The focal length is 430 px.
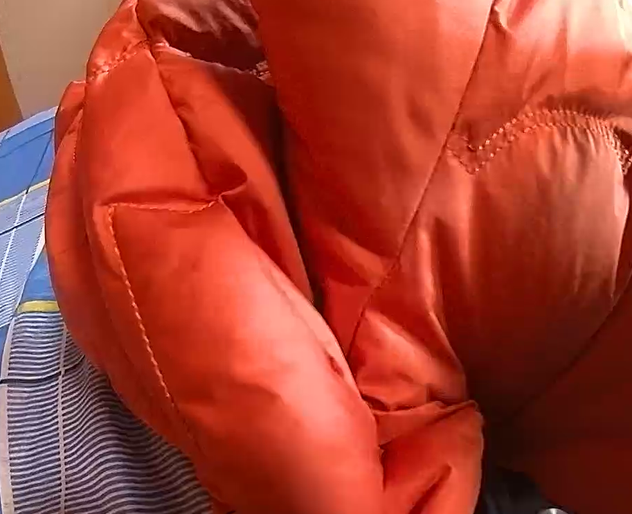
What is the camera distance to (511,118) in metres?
0.063

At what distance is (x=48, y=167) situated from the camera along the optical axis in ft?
1.356

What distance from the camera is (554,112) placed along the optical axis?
0.062m

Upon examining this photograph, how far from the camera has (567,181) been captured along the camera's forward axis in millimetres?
61

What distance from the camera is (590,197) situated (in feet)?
0.201

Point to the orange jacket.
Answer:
(426,219)

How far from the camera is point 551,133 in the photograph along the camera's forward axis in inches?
2.43

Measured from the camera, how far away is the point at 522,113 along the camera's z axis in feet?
0.205

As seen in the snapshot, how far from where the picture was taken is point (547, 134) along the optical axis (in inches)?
2.44
